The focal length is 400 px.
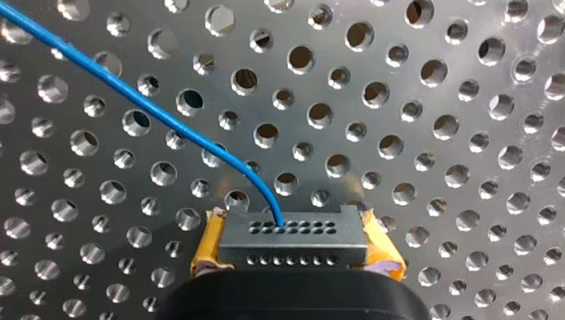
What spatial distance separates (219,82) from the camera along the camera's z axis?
134mm

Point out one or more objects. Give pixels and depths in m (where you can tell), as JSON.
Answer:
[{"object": "grey connector", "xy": [293, 236], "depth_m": 0.115}, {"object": "blue cable", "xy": [165, 116]}]

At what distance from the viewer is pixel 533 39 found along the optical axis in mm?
133

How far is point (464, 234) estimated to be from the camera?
159 millimetres

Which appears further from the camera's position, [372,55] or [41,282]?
[41,282]

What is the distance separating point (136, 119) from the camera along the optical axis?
0.147 m

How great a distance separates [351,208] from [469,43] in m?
0.067

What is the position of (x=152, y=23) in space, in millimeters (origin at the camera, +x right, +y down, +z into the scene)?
(-42, -47, 127)

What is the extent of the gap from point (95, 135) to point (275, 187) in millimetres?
65

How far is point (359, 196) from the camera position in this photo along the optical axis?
0.498 ft

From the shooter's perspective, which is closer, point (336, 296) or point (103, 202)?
point (336, 296)

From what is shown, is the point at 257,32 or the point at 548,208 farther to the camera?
the point at 548,208

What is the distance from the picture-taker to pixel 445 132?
147 millimetres

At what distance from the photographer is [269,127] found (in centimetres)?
15.4

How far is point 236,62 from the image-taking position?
0.132 m

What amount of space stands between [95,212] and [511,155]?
0.517 feet

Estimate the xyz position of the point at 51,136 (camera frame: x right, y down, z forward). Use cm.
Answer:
(-8.0, -1.2, 13.9)
